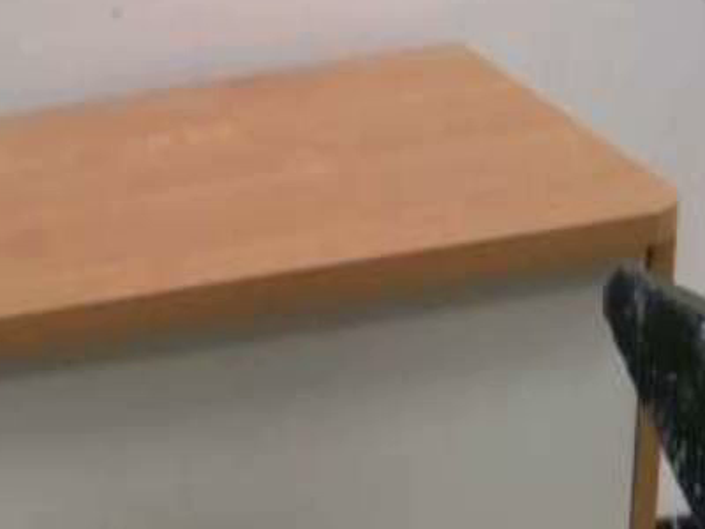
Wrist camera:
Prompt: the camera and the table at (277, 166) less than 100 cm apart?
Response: Yes.

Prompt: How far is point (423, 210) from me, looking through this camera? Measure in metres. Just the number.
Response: 0.425

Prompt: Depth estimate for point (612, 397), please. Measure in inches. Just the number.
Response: 17.9

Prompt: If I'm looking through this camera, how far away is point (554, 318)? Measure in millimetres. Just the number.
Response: 433

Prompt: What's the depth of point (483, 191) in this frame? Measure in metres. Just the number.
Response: 0.441

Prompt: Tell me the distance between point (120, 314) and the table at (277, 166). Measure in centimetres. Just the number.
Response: 15.0

